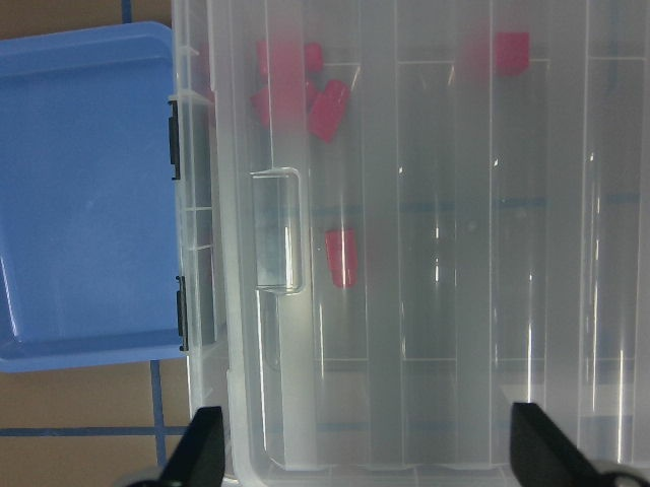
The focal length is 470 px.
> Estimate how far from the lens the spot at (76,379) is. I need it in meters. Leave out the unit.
0.514
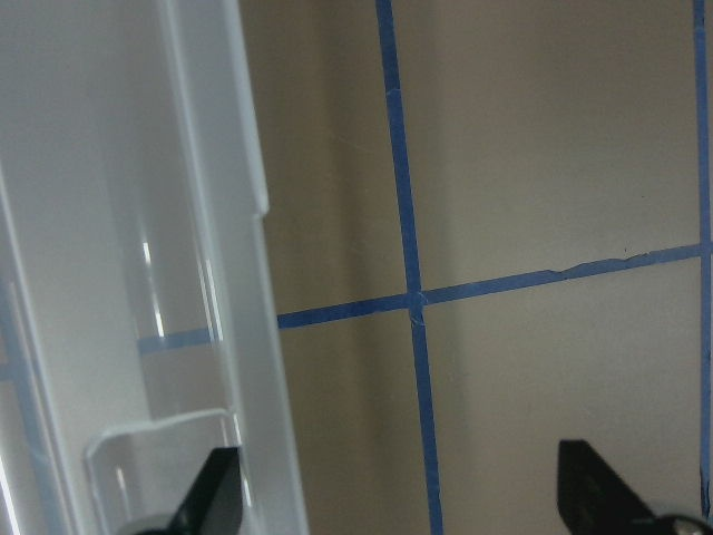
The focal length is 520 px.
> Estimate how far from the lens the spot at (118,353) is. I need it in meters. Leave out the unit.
0.313
